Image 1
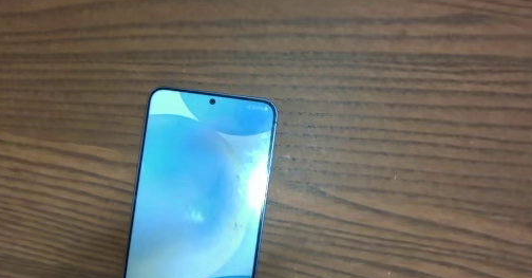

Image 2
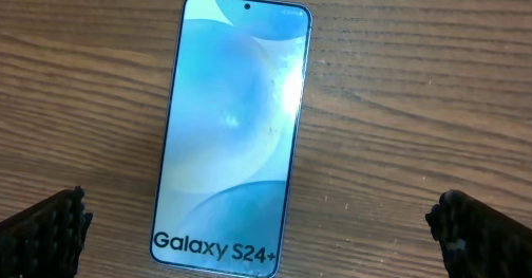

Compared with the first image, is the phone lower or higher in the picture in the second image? higher
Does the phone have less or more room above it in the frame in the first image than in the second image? more
